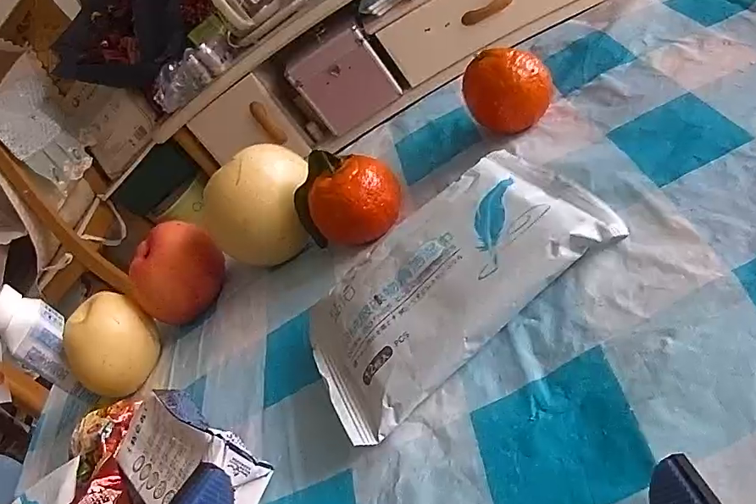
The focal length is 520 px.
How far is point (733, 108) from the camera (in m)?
0.210
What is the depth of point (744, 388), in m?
0.143
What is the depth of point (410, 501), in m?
0.185
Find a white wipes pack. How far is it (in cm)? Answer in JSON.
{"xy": [445, 280], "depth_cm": 21.3}
